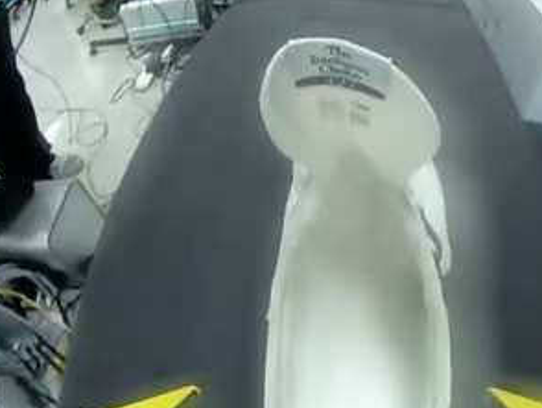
| nearest pick (point (222, 244), point (294, 117)) | Point (294, 117) |
| point (72, 113) depth estimate | 1767mm |
| depth to point (235, 276) | 269mm |
| depth at point (120, 104) | 1714mm |
| point (290, 87) camera distance | 135mm |
| Distance (point (294, 117), point (222, 244)) | 163mm |
| distance between point (290, 87) and point (371, 23) | 386mm |
| depth at point (371, 23) | 450mm |
